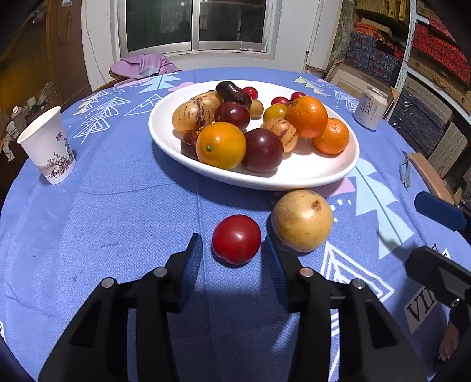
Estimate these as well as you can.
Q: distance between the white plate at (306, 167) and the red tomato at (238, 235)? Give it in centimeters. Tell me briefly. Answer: Looks like 11.5 cm.
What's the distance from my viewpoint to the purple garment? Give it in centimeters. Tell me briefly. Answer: About 70.8 cm.
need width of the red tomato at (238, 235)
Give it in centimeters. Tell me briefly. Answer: Best guess: 2.9 cm.
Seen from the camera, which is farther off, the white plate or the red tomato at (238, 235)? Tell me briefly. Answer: The white plate lies farther out.
